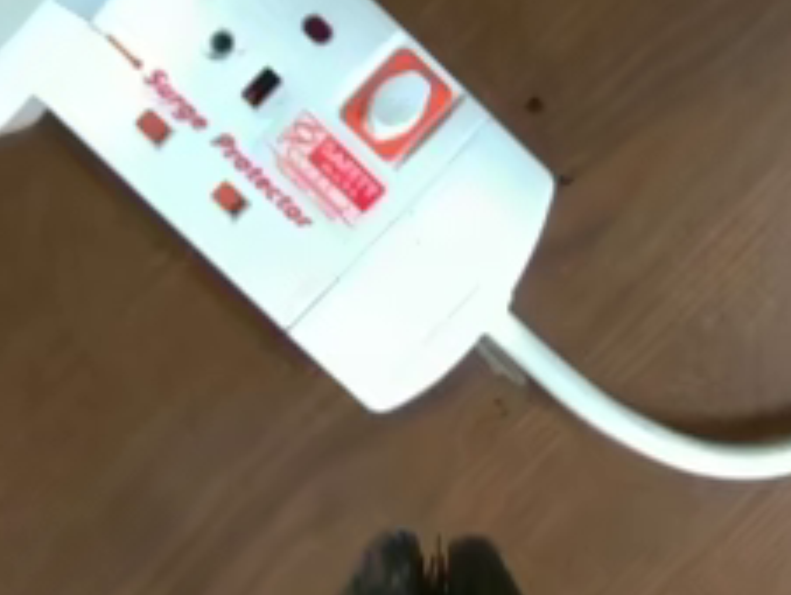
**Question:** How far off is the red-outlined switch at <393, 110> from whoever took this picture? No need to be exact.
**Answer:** ~10 inches

